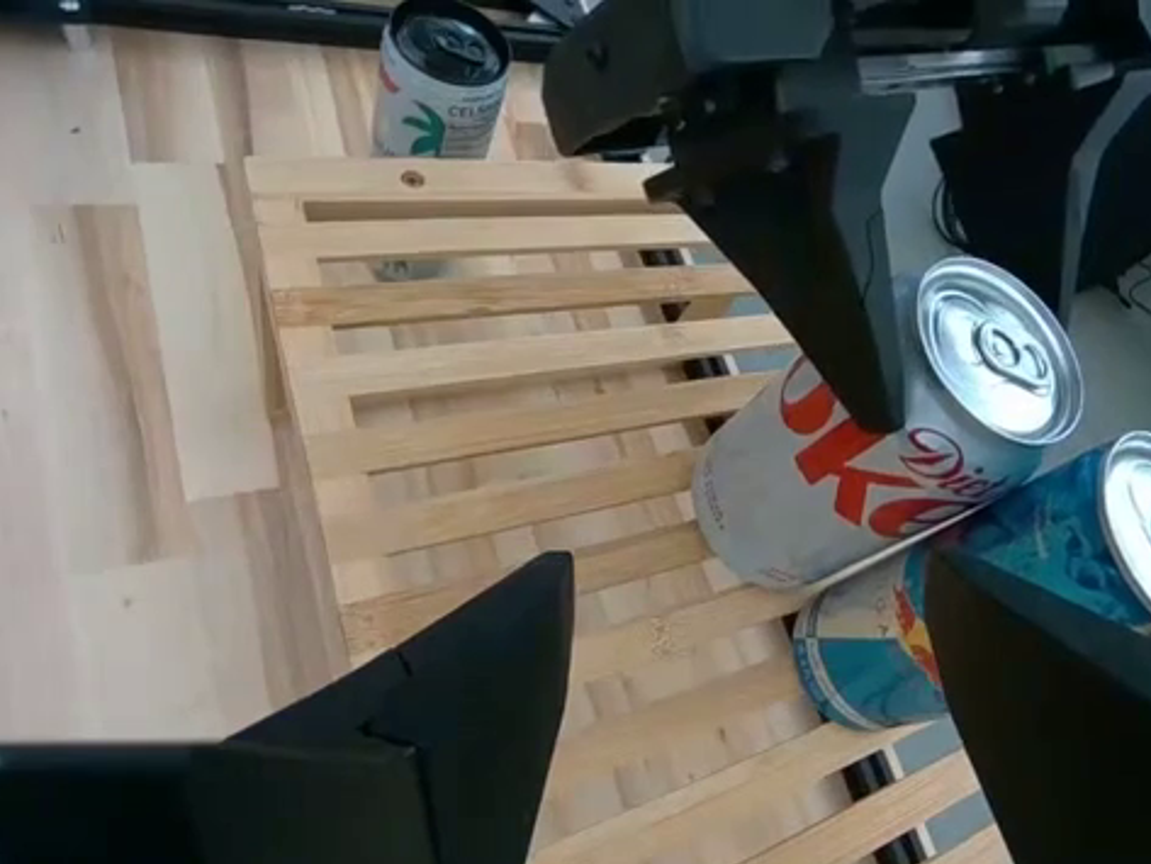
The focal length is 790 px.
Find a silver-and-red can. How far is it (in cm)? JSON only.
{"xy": [813, 487], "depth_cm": 22.4}
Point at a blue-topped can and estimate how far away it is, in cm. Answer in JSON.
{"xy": [1125, 531], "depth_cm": 17.3}
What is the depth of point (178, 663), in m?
0.344
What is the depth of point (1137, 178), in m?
2.062
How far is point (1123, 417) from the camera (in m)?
2.170
